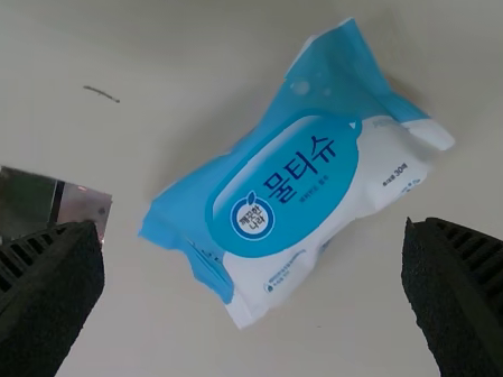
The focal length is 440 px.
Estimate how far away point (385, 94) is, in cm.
22.3
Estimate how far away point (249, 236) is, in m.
0.20
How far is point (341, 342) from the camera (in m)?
0.26
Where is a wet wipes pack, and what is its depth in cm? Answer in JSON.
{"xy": [340, 147], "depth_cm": 19.8}
